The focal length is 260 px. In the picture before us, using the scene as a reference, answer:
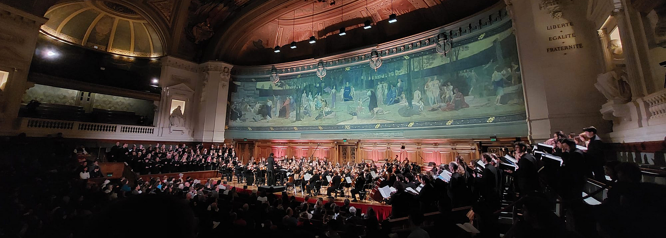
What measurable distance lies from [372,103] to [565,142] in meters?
11.0

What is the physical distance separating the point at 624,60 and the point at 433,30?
8367 millimetres

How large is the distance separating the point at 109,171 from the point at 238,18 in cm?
1156

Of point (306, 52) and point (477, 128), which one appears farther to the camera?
point (306, 52)

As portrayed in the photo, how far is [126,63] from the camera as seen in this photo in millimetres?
17531

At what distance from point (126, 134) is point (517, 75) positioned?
20347mm

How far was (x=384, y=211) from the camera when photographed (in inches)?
337

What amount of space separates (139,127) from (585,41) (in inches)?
836

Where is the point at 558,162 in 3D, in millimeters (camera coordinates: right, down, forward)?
(3599, 694, 4211)

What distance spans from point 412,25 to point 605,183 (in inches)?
513

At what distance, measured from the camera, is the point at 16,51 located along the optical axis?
11.6m

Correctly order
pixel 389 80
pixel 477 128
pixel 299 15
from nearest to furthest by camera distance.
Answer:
pixel 477 128
pixel 389 80
pixel 299 15

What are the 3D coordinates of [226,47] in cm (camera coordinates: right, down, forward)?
(-770, -513, 1900)

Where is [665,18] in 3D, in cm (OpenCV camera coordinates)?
(640, -193, 507)

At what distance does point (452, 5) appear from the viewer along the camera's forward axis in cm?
1341

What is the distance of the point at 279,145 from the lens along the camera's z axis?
60.2 ft

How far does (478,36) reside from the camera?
12.0 metres

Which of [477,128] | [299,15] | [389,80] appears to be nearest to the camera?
[477,128]

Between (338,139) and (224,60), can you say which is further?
(224,60)

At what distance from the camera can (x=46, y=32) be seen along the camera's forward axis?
1492cm

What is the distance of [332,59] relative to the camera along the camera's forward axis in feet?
56.5

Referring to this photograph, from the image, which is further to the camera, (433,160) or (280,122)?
(280,122)

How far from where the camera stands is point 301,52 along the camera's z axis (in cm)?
1903
